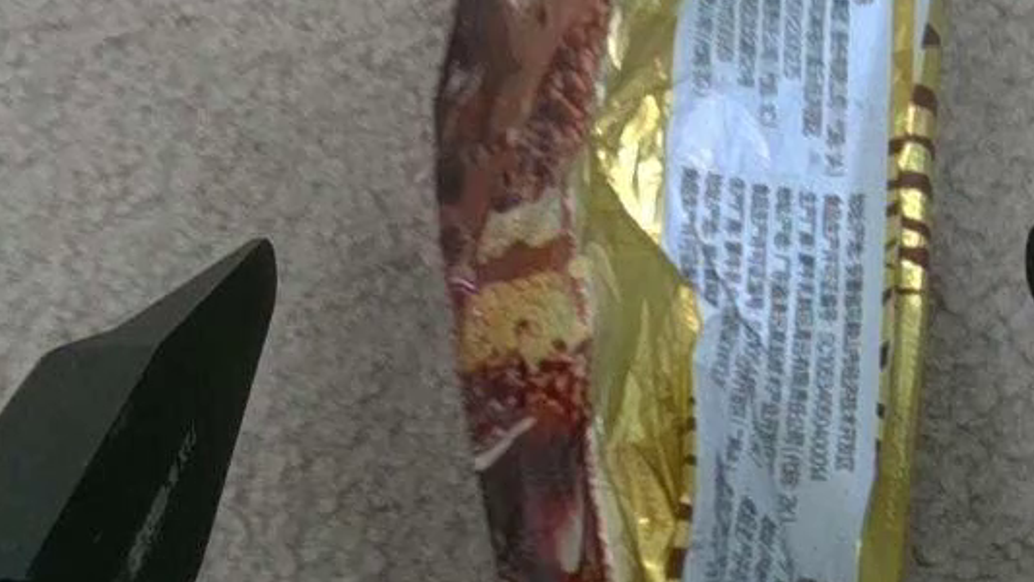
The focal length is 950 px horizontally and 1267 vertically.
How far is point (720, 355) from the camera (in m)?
0.126
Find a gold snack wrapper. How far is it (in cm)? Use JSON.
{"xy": [722, 191], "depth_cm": 13.4}
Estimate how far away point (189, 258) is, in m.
0.158
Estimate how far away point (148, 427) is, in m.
0.095
